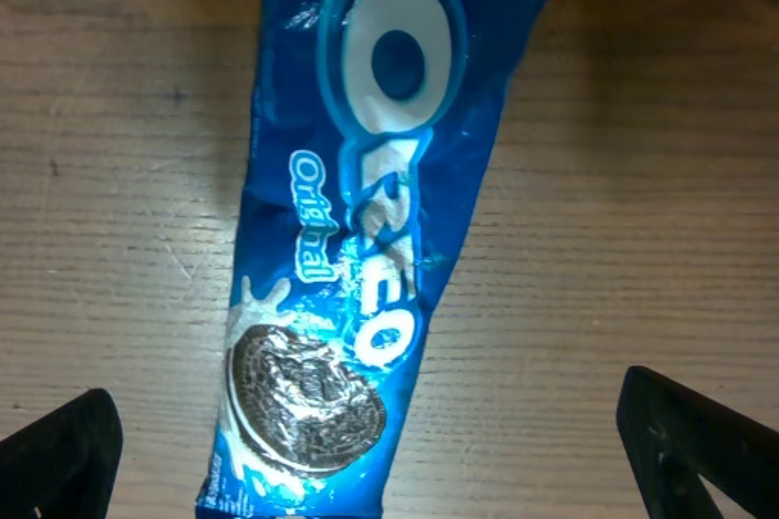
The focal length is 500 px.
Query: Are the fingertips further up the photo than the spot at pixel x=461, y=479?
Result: Yes.
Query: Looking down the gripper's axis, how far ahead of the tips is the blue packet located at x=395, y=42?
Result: 0.022 m.
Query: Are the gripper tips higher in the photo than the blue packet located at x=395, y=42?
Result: No.
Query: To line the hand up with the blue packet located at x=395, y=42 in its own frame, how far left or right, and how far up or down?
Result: 0.007 m right, 0.067 m up.
